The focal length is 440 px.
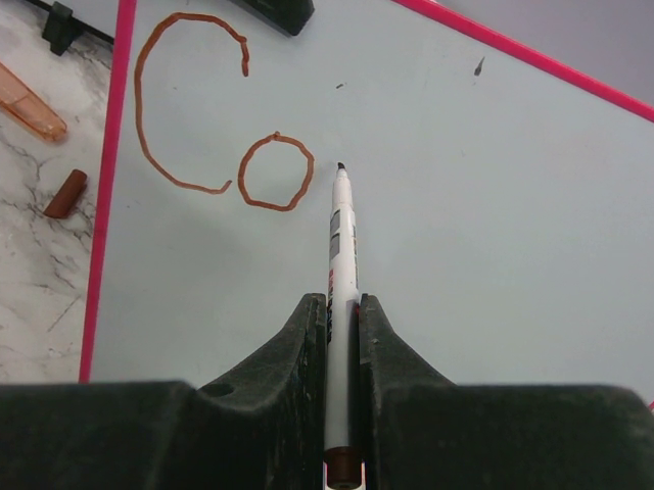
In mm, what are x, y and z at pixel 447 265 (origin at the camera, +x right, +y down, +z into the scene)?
(69, 12, 248)

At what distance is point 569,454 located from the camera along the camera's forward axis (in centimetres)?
2.9

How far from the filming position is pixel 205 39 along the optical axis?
0.598 feet

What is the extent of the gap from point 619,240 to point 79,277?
1.204 feet

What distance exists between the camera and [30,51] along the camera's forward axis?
15.06 inches

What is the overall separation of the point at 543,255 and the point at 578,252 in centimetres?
2.2

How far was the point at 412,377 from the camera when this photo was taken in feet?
0.26

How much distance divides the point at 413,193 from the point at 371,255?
0.138 feet

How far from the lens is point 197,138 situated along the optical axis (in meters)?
0.20

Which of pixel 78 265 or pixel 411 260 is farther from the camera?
pixel 78 265

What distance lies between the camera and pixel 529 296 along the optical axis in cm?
26.4

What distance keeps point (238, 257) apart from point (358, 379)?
143 mm

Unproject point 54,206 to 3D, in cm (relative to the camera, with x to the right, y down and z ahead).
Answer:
(-20.0, -2.8, 34.1)

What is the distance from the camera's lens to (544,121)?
20.5cm

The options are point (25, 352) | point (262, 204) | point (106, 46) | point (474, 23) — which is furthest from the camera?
point (106, 46)

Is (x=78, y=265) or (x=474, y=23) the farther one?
(x=78, y=265)

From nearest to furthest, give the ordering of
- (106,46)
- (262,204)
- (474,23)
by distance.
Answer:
(474,23) → (262,204) → (106,46)

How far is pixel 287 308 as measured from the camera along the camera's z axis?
0.847 ft

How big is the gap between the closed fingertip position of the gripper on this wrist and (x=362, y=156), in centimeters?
8.9

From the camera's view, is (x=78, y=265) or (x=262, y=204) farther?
(x=78, y=265)

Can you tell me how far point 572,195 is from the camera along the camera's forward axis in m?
0.23

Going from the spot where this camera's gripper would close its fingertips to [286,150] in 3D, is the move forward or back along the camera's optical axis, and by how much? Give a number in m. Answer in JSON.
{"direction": "forward", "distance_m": 0.060}

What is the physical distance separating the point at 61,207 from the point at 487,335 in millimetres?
319

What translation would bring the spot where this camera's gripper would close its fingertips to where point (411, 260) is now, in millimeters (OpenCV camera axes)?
(41, -11, 96)

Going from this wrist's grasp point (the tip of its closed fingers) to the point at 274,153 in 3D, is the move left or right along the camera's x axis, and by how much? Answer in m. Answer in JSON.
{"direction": "left", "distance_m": 0.030}

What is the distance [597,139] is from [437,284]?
0.11 meters

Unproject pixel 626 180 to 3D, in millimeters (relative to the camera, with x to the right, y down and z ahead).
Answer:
(161, -35, 224)
